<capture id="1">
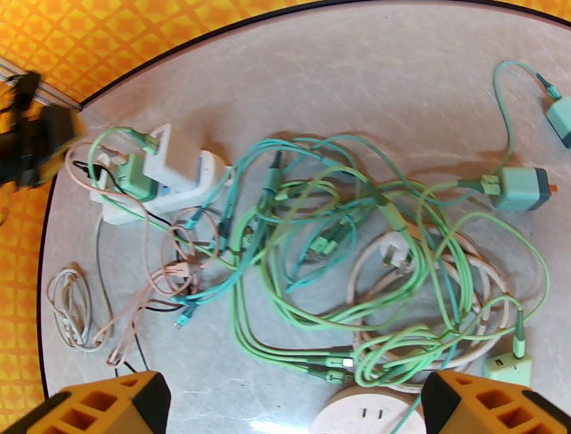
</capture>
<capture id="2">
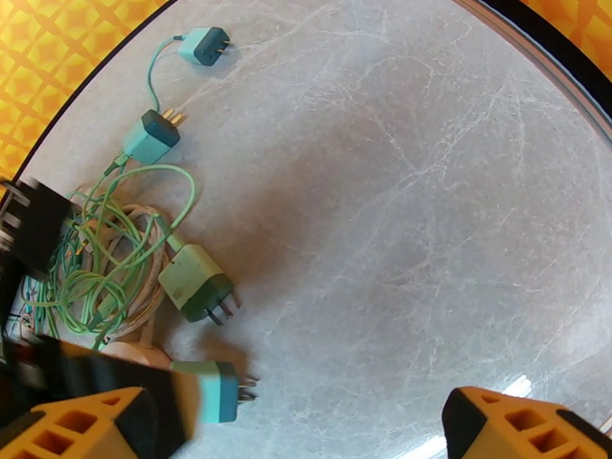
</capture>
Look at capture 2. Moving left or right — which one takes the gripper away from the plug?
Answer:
Right
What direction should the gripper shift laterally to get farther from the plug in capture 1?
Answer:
Left
